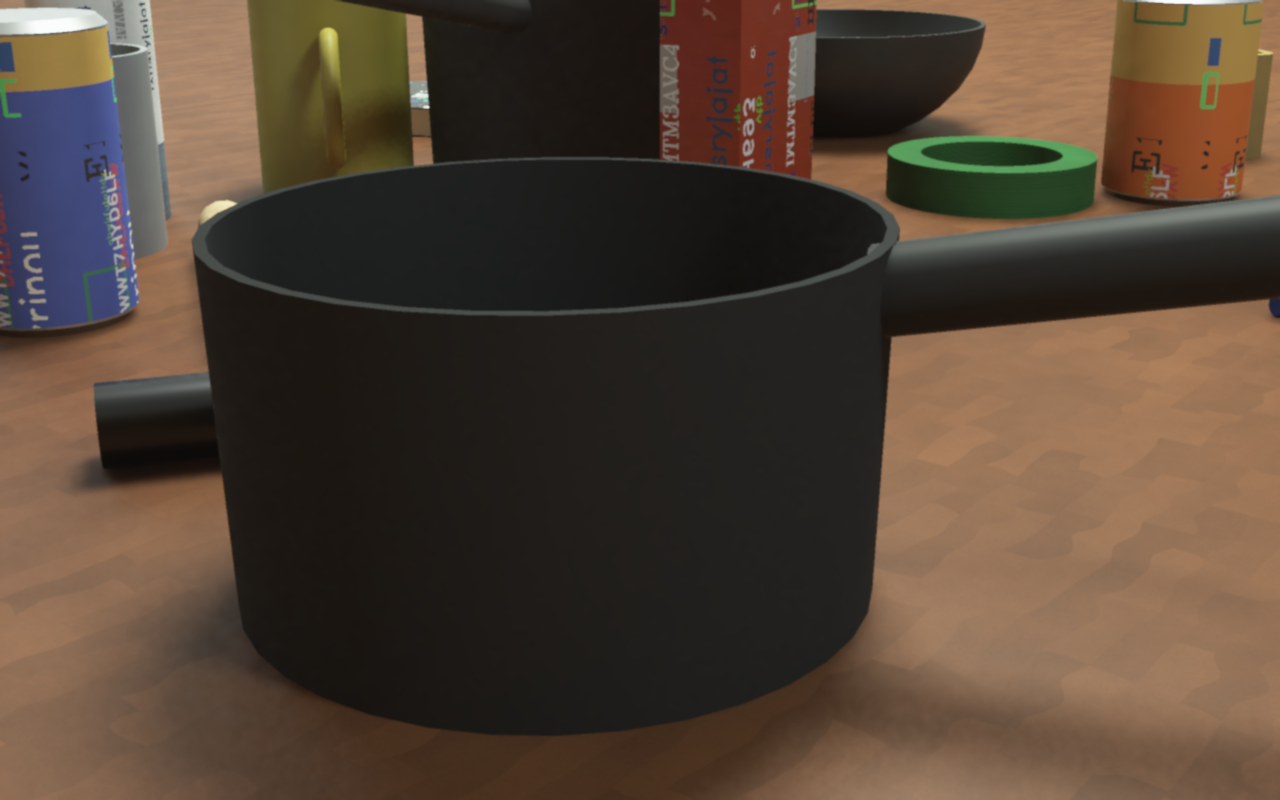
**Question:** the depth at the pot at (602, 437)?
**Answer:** 31.9 cm.

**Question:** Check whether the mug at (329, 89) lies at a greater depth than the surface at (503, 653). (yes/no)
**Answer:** Yes.

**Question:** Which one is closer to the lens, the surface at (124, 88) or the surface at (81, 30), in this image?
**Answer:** The surface at (81, 30).

